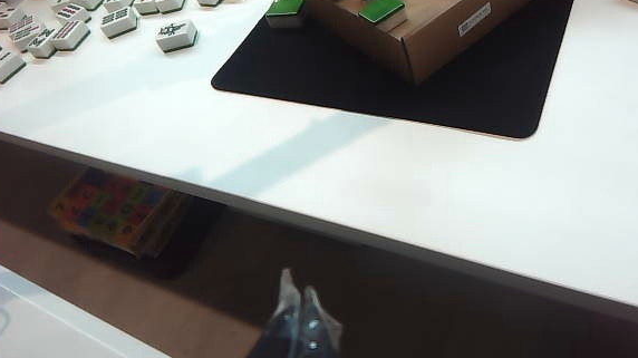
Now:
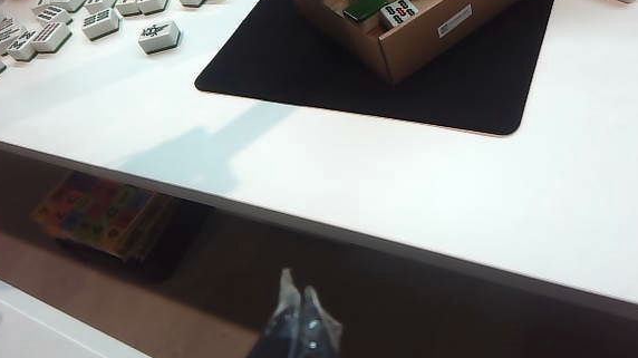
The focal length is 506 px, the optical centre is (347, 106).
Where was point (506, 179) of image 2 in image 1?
[524, 182]
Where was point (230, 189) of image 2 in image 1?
[245, 187]
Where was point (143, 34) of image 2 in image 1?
[160, 32]
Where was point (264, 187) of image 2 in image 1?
[279, 187]
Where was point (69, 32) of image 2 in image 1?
[88, 30]
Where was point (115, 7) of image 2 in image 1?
[133, 5]
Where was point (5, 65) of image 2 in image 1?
[24, 62]
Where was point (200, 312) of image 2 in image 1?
[211, 310]
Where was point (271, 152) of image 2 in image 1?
[286, 151]
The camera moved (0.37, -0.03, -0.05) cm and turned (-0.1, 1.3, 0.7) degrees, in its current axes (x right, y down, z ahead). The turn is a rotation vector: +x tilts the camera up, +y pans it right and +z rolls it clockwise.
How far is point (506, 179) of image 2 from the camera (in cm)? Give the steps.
Same point in image 1: (524, 182)
Lens distortion: small
With the camera's turn undone = (524, 182) rotated by (0.1, -1.3, -0.7) degrees = (512, 178)
Parallax in x = 512 − 506 = 6 px, too small to triangulate
Depth by eye ≈ 39.7 cm
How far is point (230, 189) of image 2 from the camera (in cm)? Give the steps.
Same point in image 1: (245, 187)
Lens distortion: small
With the camera's turn undone = (245, 187) rotated by (0.1, -1.3, -0.7) degrees = (234, 188)
Parallax in x = 234 − 230 = 4 px, too small to triangulate
Depth by eye ≈ 46.5 cm
